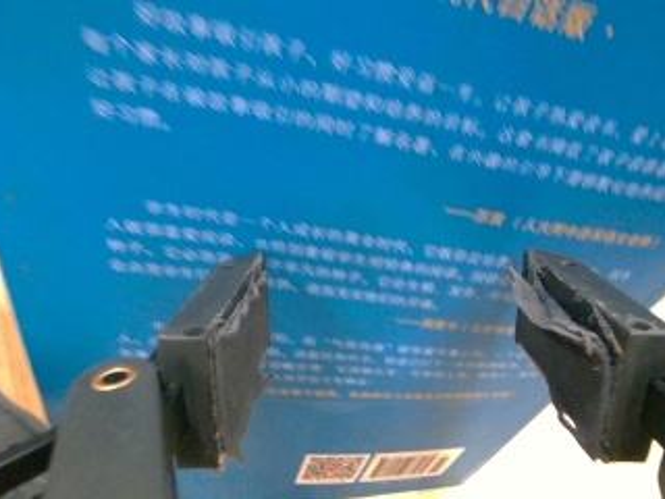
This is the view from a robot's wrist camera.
The additional distance from the camera to the surface at (323, 406), beyond the surface at (329, 86), is 7 centimetres.
Relative to the camera, the blue back cover at (385, 156) sits at a depth of 10 centimetres.
Of the surface at (294, 421) and the surface at (65, 67), the one in front from the camera's view is the surface at (65, 67).
The distance between the lens and the surface at (119, 171) is 9 centimetres.
Relative to the camera, the surface at (628, 57) sits at a depth of 9 centimetres.
Seen from the camera, the surface at (354, 144) lies at a depth of 9 centimetres.
